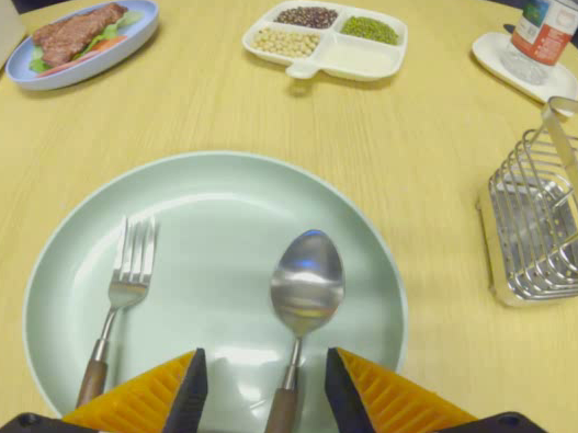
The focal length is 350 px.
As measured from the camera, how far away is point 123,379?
0.155 metres

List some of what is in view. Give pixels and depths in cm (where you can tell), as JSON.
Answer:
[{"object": "spoon", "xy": [299, 311], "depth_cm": 17.2}, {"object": "green plate", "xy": [223, 193], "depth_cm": 21.3}, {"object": "meat dish", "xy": [80, 44], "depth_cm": 30.1}, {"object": "wire holder", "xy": [569, 208]}, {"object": "fork", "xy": [120, 296], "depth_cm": 17.6}, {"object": "bean tray", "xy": [329, 38], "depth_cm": 30.9}]

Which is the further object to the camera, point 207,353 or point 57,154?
point 57,154

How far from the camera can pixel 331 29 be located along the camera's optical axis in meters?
0.320

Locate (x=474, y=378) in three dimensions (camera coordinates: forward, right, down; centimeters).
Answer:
(16.2, 10.7, 10.8)

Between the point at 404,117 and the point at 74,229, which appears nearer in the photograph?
the point at 74,229

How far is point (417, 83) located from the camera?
30.4cm

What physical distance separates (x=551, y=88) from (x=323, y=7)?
1.017 feet

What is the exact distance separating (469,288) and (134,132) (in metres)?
0.277

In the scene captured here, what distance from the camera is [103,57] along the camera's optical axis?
27.4cm

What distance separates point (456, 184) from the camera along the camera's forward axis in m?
0.239

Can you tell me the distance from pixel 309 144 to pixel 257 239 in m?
0.097

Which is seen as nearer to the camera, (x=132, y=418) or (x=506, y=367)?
(x=132, y=418)

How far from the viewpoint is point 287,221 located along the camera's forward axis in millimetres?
206

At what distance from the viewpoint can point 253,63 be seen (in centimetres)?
30.8

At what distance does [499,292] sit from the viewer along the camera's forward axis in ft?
0.592

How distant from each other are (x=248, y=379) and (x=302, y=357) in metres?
0.031

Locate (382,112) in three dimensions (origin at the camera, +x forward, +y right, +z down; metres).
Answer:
(0.276, 0.078, -0.099)
